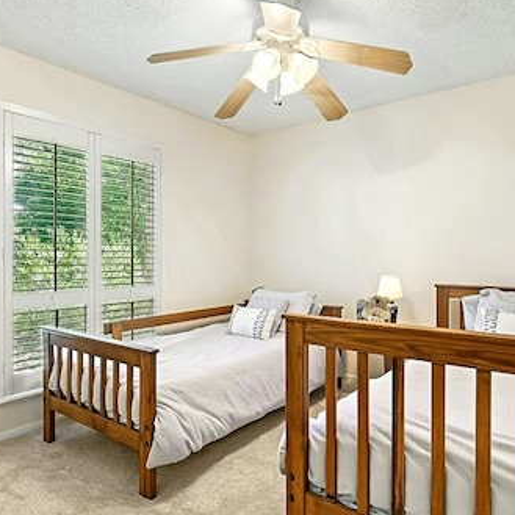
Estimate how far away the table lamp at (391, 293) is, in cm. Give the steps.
Endpoints: (400, 278), (392, 321)
Real size ≈ 35.4 cm
Apparent size = √((400 − 392)² + (321 − 278)²) = 44 px
Focal length ≈ 420 px
Distance from the camera = focal length × real size / apparent size = 420 × 35.4 / 44 = 337.9 cm
